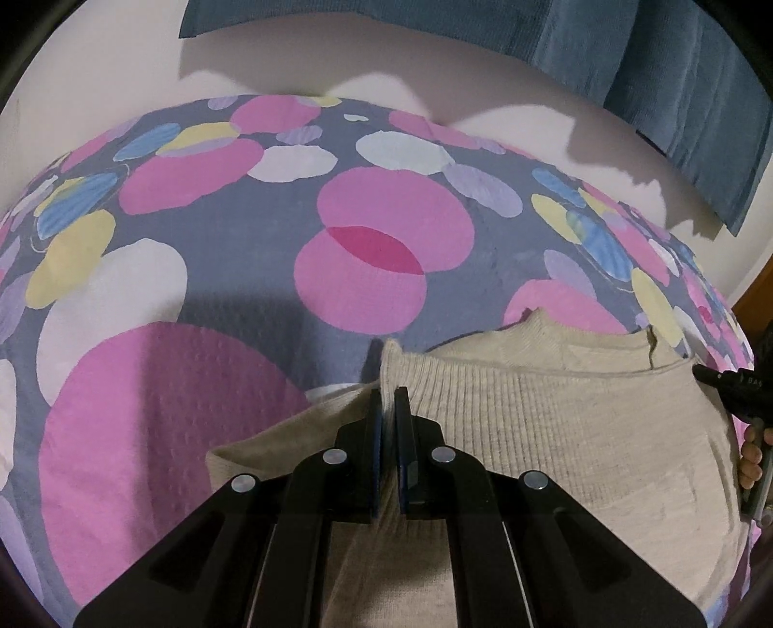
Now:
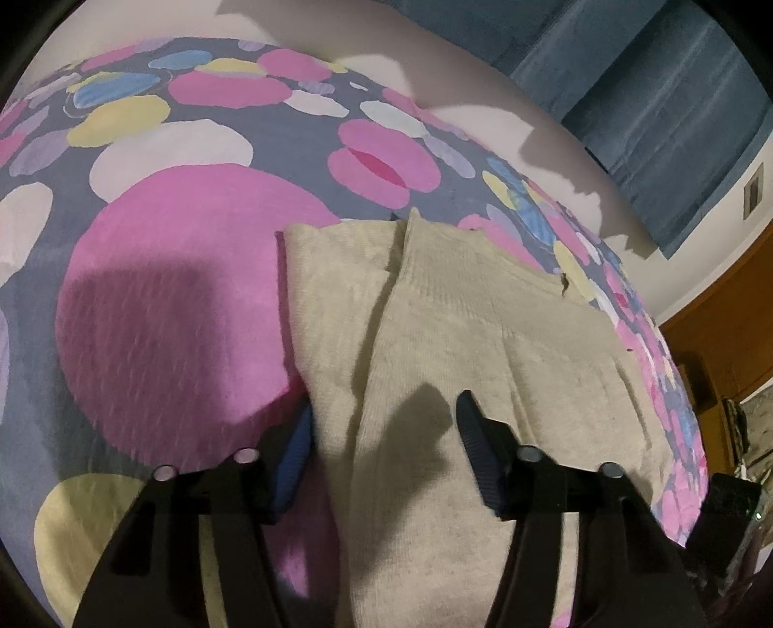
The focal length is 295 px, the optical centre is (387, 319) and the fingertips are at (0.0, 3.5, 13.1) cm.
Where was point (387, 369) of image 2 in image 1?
out of view
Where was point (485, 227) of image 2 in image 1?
[546, 298]
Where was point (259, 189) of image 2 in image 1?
[184, 365]
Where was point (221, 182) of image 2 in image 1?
[143, 364]
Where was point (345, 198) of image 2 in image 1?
[313, 343]
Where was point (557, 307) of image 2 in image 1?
[644, 397]
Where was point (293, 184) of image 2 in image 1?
[231, 337]
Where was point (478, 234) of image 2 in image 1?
[535, 321]
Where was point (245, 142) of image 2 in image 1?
[182, 269]
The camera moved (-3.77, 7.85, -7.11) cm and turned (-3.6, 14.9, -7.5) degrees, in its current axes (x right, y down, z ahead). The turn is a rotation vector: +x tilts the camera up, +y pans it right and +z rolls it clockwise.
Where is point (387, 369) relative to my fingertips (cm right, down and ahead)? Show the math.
Match in image 1: out of view, so can't triangulate
Depth by eye: about 12.3 cm
Right of the camera = (x - centre x) * depth / focal length = (387 - 387) * 12.3 / 295 = 0.0 cm
Down from the camera = (y - centre y) * depth / focal length = (369 - 319) * 12.3 / 295 = 2.1 cm
From the fingertips = (right, down, depth) - fingertips = (0.0, 2.1, 12.3) - (0.0, 3.5, 13.1) = (0.0, -1.4, -0.8) cm
Would closing now pinch that exact spot? maybe
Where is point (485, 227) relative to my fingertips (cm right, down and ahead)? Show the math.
Match in image 1: (546, 298)
Lens distortion: too large to triangulate
Depth by eye: about 27.9 cm
Right of the camera: about 10.0 cm
Down from the camera: about -9.4 cm
From the fingertips = (right, down, depth) - fingertips = (10.0, -9.4, 27.9) - (0.0, 3.5, 13.1) = (10.0, -12.9, 14.8) cm
Would closing now pinch that exact spot? no
